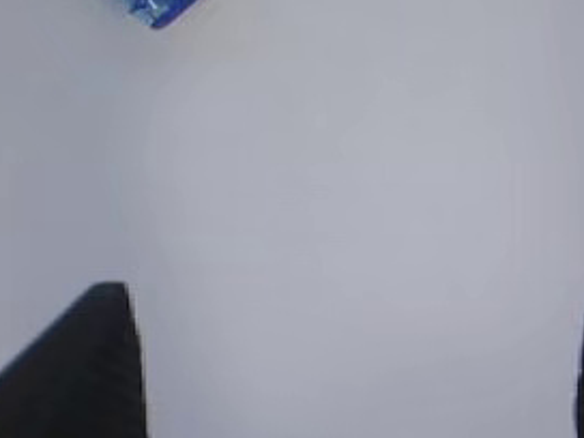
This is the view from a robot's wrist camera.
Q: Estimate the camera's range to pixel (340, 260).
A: Approximately 12.0 inches.
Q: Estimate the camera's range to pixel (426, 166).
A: Approximately 11.7 inches.
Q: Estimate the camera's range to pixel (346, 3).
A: Approximately 11.2 inches.
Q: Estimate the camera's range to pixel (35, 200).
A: Approximately 11.9 inches.
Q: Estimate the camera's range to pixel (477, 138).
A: Approximately 11.6 inches.
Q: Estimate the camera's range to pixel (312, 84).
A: Approximately 11.5 inches.
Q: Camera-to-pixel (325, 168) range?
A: Approximately 11.7 inches.
